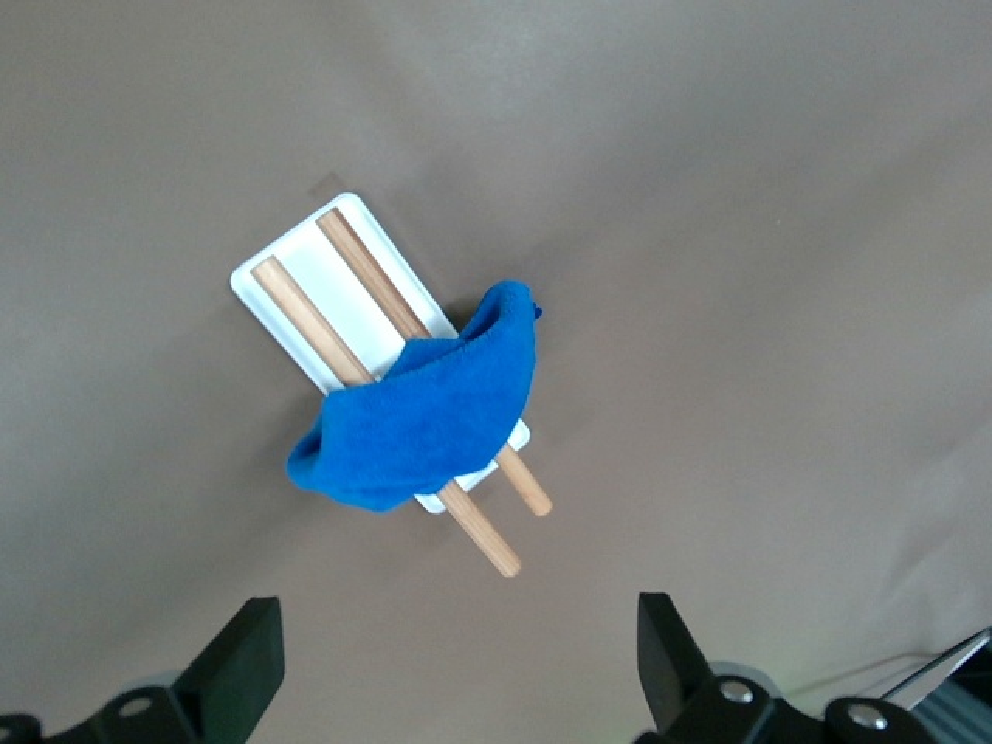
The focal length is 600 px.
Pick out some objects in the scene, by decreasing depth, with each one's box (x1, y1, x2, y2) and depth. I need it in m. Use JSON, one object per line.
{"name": "white plastic tray", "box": [231, 194, 530, 490], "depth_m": 0.412}
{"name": "wooden dowel", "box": [316, 208, 553, 516], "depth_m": 0.316}
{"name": "blue cloth", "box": [287, 281, 541, 512], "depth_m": 0.316}
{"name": "wooden dowel", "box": [251, 256, 521, 577], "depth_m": 0.288}

